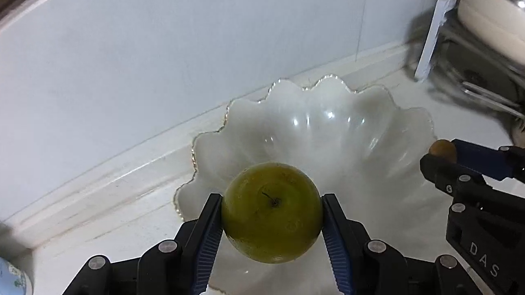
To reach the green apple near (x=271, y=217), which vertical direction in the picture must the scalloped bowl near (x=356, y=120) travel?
down
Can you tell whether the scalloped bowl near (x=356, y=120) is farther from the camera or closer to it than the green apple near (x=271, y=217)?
farther
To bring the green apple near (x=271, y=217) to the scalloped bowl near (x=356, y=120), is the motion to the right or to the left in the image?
right
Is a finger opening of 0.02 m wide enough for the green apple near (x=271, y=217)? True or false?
false
